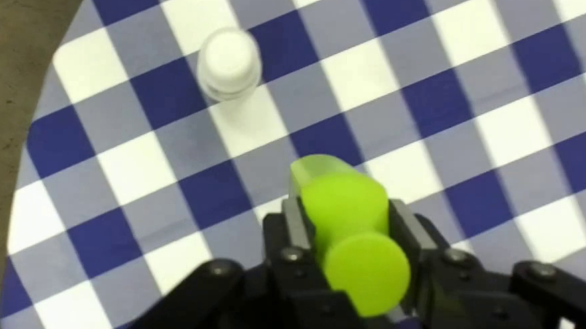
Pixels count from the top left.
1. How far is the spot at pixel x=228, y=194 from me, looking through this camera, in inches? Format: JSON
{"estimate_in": 13.9}
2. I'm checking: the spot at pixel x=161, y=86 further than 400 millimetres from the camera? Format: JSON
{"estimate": false}
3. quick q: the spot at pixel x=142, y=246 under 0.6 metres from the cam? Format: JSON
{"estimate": true}
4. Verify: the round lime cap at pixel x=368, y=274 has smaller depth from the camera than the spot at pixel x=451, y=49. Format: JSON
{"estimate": true}
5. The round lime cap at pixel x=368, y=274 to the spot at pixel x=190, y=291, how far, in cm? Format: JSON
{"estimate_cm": 5.2}
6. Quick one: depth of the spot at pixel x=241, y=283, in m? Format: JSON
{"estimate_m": 0.116}
